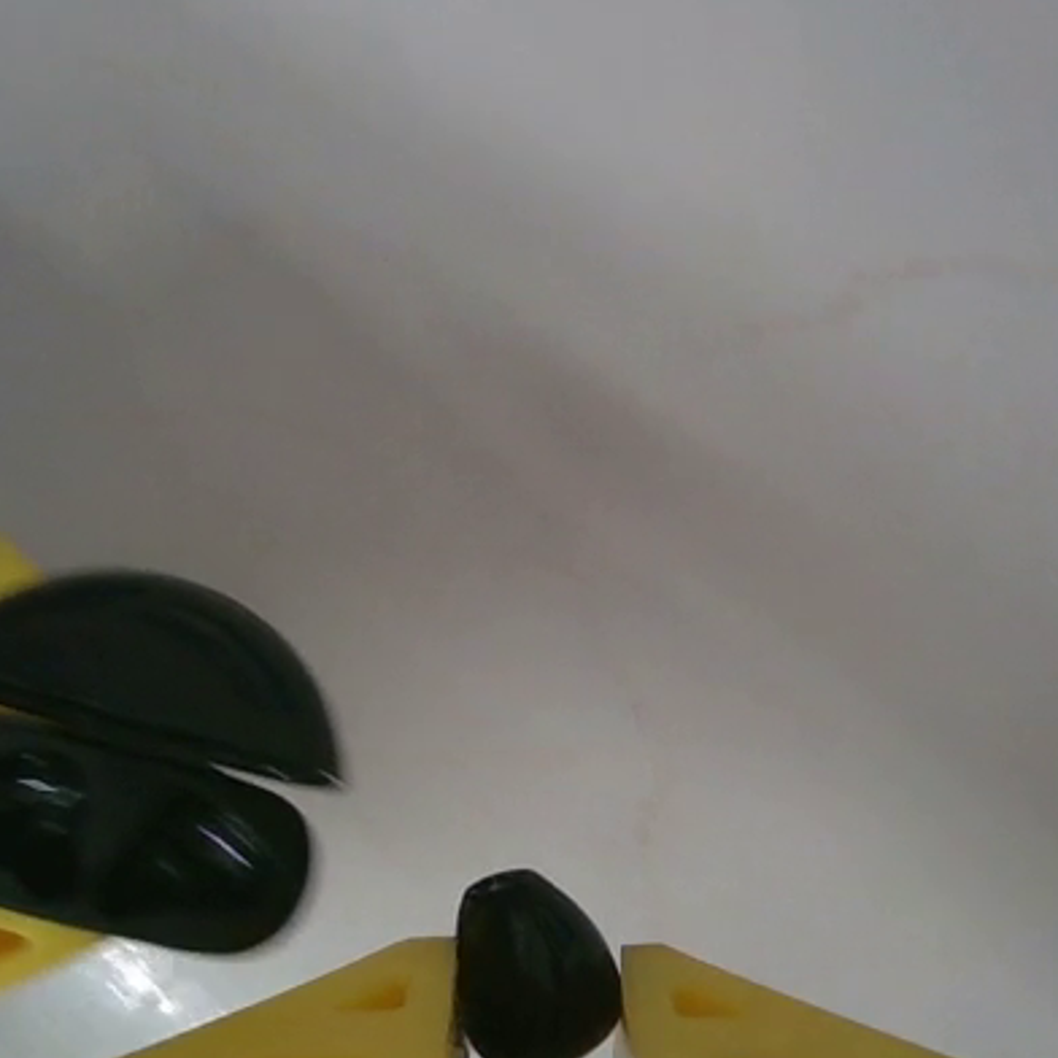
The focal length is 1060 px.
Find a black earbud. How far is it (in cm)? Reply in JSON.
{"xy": [535, 964], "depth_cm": 8.3}
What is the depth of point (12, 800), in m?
0.116
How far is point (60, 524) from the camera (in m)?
0.246
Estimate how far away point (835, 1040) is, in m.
0.072
